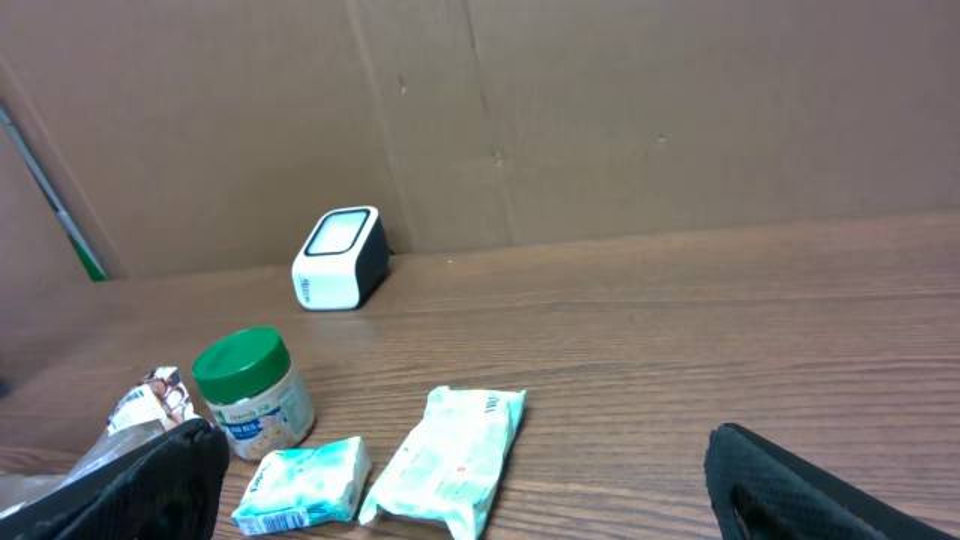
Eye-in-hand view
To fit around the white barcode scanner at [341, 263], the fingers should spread 4.4 in.
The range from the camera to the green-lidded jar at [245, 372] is 13.5 in.
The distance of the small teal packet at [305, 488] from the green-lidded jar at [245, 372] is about 3.7 in.
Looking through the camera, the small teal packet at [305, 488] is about 11.8 in away.
